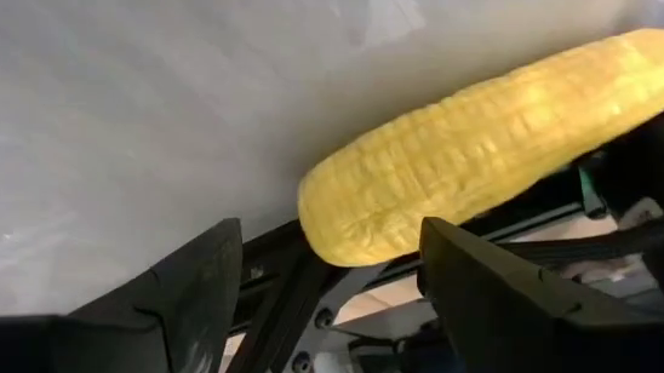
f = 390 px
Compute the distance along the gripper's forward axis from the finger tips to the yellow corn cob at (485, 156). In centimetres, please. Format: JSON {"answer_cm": 1.4}
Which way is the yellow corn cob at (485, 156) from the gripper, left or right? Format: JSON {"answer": "right"}
